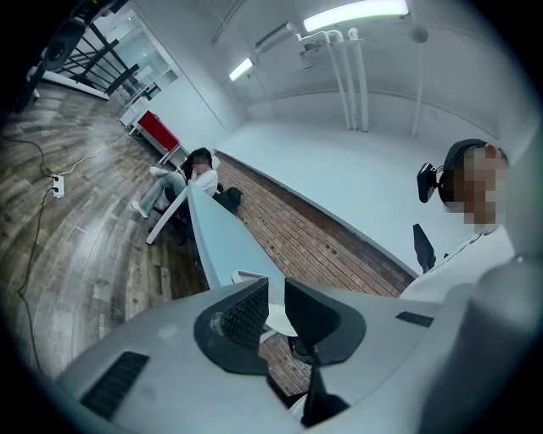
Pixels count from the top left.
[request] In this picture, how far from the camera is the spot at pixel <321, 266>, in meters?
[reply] Approximately 0.98 m
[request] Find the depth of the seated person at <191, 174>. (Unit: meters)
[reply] Approximately 1.25 m
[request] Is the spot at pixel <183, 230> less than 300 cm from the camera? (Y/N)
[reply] Y
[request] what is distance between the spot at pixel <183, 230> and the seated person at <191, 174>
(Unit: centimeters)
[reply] Approximately 77 cm
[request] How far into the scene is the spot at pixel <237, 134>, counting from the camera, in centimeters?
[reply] Approximately 340 cm
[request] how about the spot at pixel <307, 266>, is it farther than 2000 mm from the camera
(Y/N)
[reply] N
